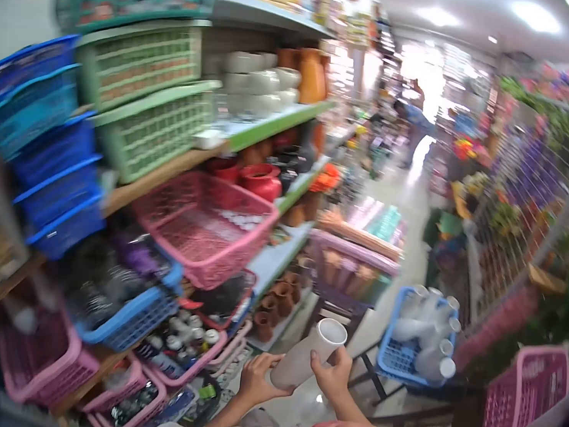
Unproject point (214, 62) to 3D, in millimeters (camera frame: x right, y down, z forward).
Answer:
(-277, -611, 782)

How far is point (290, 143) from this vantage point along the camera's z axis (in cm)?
110.2

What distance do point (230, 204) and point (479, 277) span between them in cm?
142.3

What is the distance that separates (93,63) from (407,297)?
122.5 centimetres

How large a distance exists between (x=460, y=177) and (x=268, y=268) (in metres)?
1.807

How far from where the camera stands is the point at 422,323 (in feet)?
2.440

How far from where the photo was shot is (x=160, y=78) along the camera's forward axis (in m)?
0.343

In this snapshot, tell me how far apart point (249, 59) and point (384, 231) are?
33.66 inches

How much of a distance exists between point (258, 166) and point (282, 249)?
0.562m

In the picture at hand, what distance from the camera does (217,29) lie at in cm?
86.7

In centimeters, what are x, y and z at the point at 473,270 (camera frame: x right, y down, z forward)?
(117.8, 35.7, 107.9)

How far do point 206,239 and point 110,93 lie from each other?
1.797 feet

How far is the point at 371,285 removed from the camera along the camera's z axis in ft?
2.431

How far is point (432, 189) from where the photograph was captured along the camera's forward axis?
316.5 cm

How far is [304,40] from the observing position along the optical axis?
1015 millimetres

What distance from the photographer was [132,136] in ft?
1.035

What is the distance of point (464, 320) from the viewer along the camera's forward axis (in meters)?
0.902

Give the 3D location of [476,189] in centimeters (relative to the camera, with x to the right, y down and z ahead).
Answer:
(144.9, -16.9, 132.9)
